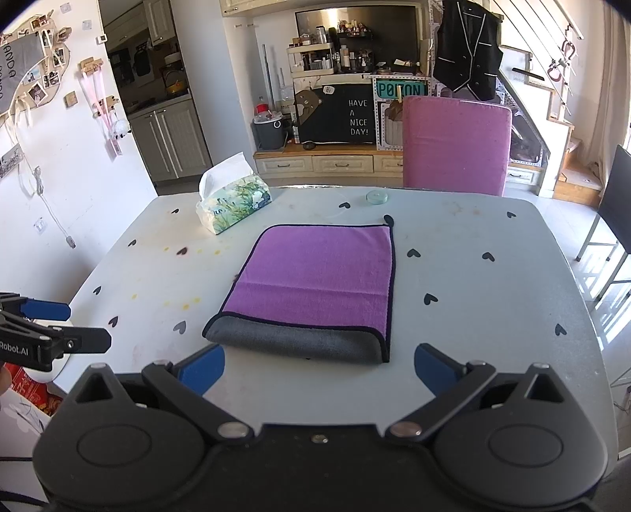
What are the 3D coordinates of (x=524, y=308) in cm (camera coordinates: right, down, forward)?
(35.6, 6.1, 42.2)

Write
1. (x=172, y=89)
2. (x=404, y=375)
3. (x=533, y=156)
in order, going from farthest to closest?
(x=172, y=89), (x=533, y=156), (x=404, y=375)

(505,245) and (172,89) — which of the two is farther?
(172,89)

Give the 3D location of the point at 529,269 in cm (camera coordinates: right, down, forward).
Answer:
(41.5, -0.8, 48.0)

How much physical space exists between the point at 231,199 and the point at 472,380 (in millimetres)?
670

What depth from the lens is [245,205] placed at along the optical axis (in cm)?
67.7

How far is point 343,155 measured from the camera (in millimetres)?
2118

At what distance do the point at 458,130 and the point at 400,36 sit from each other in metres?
0.975

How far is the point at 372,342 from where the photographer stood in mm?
406

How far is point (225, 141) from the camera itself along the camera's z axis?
2216 millimetres

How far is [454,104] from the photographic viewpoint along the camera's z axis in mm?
1467

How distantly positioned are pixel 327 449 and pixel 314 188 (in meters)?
0.761

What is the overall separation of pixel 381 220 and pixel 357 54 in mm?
1757

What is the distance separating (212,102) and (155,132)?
2.454ft

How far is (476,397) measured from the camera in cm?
6.7

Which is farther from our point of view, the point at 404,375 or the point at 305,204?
the point at 305,204

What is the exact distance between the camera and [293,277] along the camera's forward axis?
1.762ft

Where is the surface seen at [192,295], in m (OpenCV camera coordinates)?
(-0.255, 0.044, 0.539)

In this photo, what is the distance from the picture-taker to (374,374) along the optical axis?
1.282 feet

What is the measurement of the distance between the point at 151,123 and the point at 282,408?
2837 millimetres

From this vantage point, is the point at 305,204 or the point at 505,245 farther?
the point at 305,204

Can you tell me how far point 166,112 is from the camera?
6.740ft

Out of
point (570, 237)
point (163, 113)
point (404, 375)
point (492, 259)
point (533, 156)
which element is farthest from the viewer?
point (163, 113)
